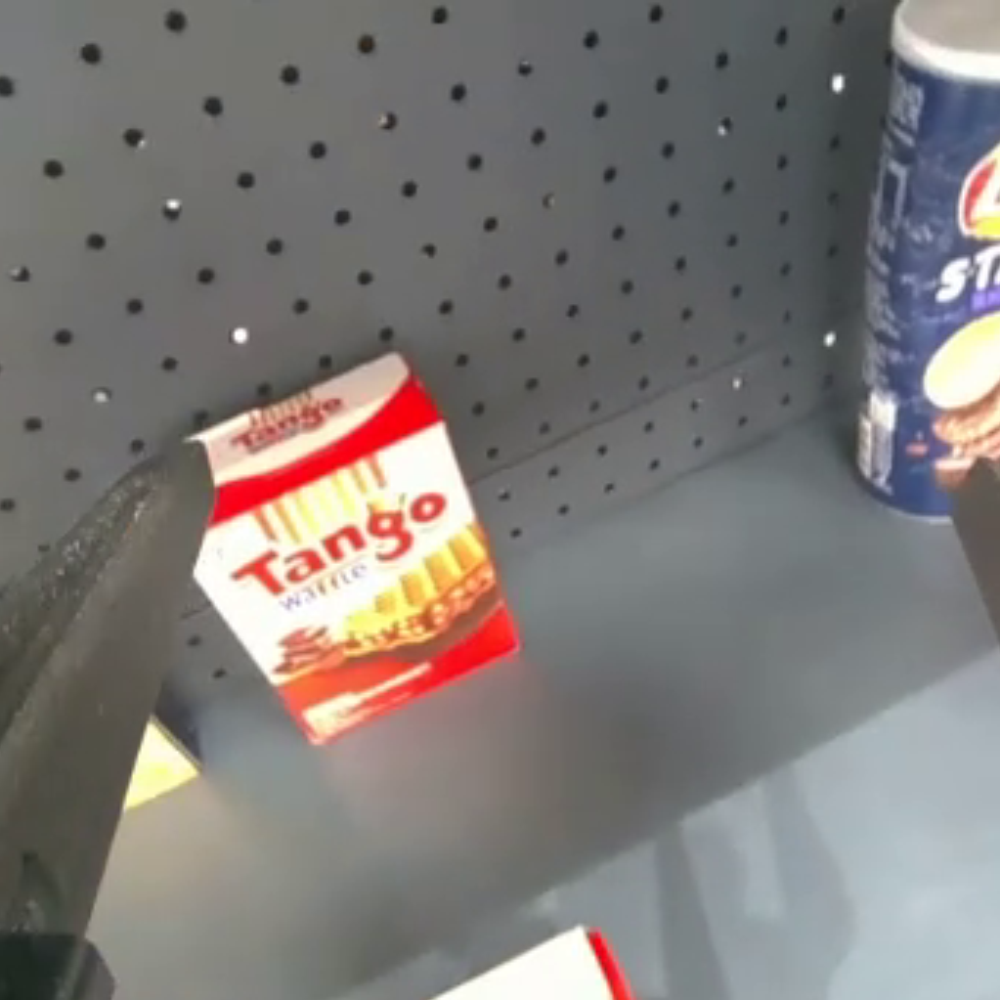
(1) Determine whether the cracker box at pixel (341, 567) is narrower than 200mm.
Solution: yes
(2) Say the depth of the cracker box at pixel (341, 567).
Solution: 35cm
